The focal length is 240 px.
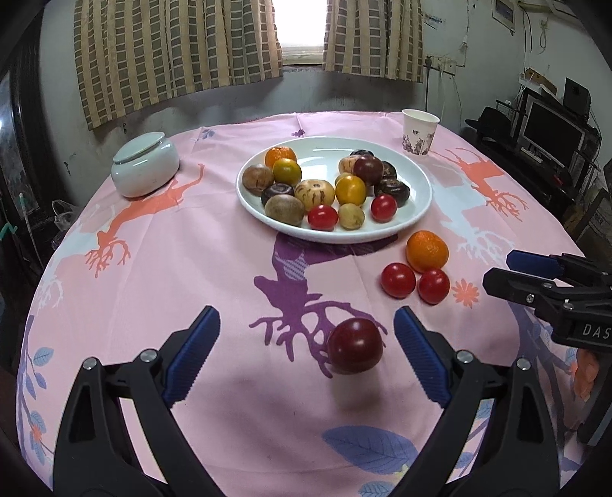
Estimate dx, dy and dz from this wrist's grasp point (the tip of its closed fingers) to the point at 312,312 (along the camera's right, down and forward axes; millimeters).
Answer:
(6, 23, 59)

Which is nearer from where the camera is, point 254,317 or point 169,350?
point 169,350

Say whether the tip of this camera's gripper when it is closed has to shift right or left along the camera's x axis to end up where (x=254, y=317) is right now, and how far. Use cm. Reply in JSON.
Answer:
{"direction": "left", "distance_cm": 4.3}

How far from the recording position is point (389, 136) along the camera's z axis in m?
0.444

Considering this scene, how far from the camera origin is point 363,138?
0.432 metres

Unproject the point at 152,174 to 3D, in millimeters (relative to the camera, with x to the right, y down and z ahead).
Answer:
(-254, -112, 318)

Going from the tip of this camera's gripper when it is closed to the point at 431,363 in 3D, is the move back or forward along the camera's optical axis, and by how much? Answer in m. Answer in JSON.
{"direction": "back", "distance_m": 0.061}

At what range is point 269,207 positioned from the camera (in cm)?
23.0

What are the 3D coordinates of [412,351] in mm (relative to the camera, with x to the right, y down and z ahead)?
(46, 47, 86)

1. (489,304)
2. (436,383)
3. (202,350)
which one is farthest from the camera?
(489,304)

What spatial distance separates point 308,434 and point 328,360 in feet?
0.196

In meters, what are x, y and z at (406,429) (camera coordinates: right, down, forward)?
(0.071, 0.132, 0.115)

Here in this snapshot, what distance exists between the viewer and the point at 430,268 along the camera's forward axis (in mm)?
198

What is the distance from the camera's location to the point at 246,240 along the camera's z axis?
24.9 centimetres

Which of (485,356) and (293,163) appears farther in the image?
(293,163)

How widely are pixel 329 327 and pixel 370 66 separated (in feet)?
3.073

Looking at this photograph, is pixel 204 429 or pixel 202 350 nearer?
pixel 202 350

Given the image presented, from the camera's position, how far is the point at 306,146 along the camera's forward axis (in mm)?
372

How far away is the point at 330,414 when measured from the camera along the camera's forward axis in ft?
0.429

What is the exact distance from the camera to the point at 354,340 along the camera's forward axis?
0.141 metres

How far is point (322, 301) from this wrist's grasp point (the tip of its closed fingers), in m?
0.069

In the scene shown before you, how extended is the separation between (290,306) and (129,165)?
13.43 inches

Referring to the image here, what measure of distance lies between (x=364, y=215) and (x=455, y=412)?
217 millimetres

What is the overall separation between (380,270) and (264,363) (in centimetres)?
13.4

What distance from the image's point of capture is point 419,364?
0.079m

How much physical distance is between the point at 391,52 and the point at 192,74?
749mm

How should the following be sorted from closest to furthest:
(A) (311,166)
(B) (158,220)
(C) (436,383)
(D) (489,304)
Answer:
(C) (436,383), (D) (489,304), (B) (158,220), (A) (311,166)
